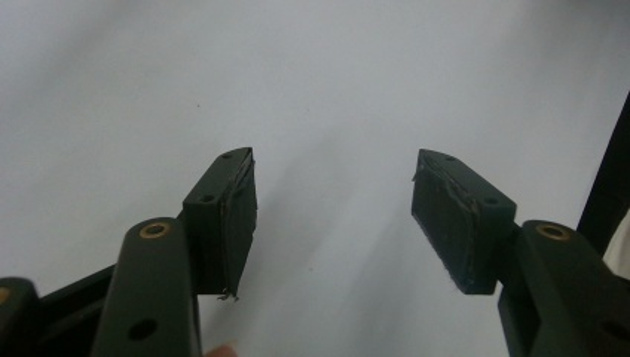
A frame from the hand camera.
How much distance separates the camera from pixel (42, 265)? Answer in centimeters. No need to be exact. Write numbers in words. twelve centimetres
How much distance separates the camera from pixel (333, 219)? Answer in centimeters. No need to be exact. Write numbers in words. fourteen centimetres
How much distance separates the camera from pixel (37, 100)? Answer in centimeters. No need to be exact. Write numbers in words. thirteen centimetres
How much distance separates the camera from pixel (507, 110)? Answer in centimeters. No need to be exact. Write numbers in words. eighteen centimetres
How much distance separates the camera from pixel (516, 261)? Answer in centimeters. No need to be exact. Write numbers in words. seven centimetres
How much distance separates the camera from pixel (352, 89)? Answer in centimeters. No need to be exact. Write numbers in words. sixteen centimetres
What's the camera depth reading for pixel (507, 207)? Answer in centimeters. No need to be exact. Write numbers in words. seven centimetres
